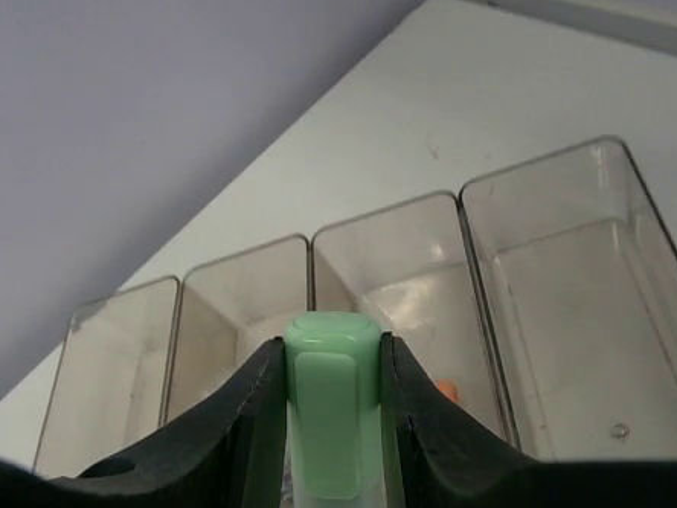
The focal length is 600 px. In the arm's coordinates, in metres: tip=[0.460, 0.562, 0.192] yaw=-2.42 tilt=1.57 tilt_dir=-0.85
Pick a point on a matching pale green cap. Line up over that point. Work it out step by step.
Matching pale green cap: at (331, 345)
Spot straight below the gripper: (335, 350)
Error right in the image ≈ 0.003 m
Error up in the image ≈ -0.005 m
Image right, in the arm's axes = (cos(yaw), sin(yaw)) = (cos(-2.42), sin(-2.42)) = (-0.751, -0.661)
Image up, in the arm's axes = (-sin(yaw), cos(yaw)) = (0.661, -0.751)
Move = error right × image right + error up × image up = 0.003 × (-0.751, -0.661) + (-0.005) × (0.661, -0.751) = (-0.006, 0.002) m
New position = tip + move = (0.460, 0.562) + (-0.006, 0.002) = (0.454, 0.564) m
Distance to move = √((-0.006)² + 0.002²) = 0.006 m
Lined up before the move (within 0.02 m)? 0.006 < 0.02, so yes
